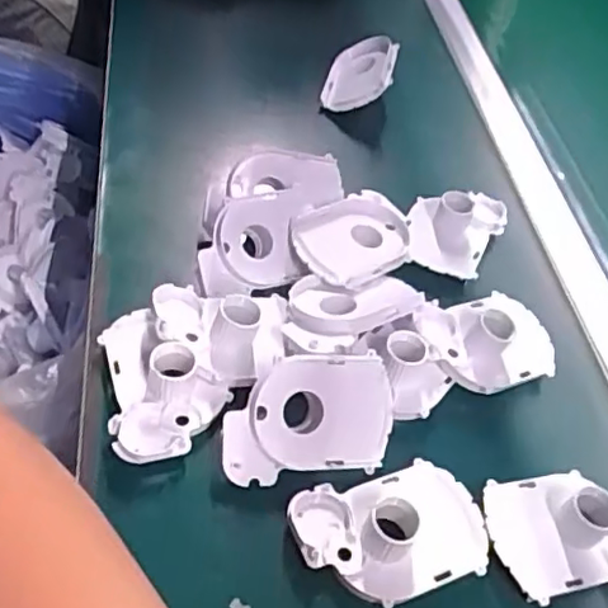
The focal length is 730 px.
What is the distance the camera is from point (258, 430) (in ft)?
1.315

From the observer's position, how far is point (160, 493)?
15.78 inches

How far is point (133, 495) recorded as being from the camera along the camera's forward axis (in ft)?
1.311

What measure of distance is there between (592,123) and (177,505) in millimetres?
1043

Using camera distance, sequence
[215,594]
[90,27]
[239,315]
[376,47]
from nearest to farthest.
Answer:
[215,594] → [239,315] → [376,47] → [90,27]

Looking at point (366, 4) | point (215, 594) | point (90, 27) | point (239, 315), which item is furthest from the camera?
point (90, 27)

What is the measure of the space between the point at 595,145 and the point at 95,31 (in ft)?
2.634

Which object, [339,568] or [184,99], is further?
[184,99]

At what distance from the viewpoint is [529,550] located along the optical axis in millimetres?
395

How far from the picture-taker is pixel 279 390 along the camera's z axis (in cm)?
40.6

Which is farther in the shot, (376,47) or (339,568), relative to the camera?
(376,47)

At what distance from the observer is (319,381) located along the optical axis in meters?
0.412

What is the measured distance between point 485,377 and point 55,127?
0.578 metres

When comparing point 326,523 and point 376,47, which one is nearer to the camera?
point 326,523

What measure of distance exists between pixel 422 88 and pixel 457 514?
0.408 m

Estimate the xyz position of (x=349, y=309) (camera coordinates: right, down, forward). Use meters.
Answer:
(0.030, 0.003, 0.468)

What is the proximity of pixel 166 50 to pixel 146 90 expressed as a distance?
72 mm

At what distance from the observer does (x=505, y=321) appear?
1.518 feet

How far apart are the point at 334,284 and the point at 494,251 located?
146mm

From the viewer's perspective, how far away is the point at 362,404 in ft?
1.370

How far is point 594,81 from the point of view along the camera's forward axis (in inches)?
44.11

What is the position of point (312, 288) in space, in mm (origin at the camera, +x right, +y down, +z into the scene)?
(6, -10, 480)

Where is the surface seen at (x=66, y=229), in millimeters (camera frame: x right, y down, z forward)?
(-259, -82, 800)
